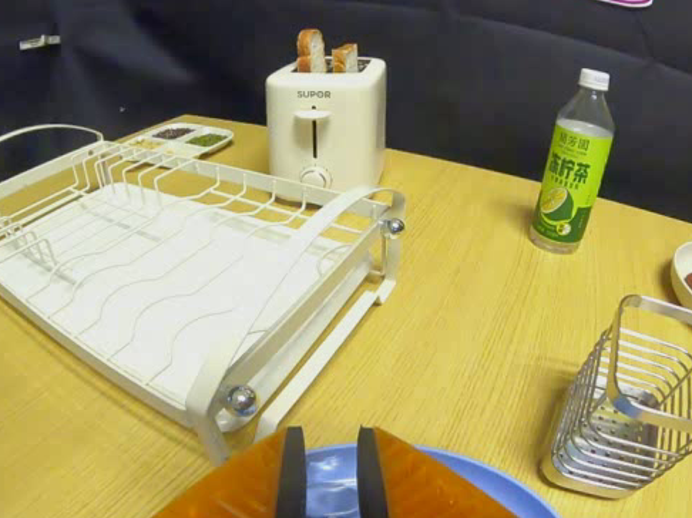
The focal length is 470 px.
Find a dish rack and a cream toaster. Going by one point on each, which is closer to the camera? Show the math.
Dish rack: at (181, 261), depth ≈ 41.0 cm
Cream toaster: at (326, 108), depth ≈ 45.2 cm
Compare the depths: 41.0 < 45.2
Closer to the camera: dish rack
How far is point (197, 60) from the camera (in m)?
0.81
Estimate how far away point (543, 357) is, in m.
0.32
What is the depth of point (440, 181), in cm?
61.8
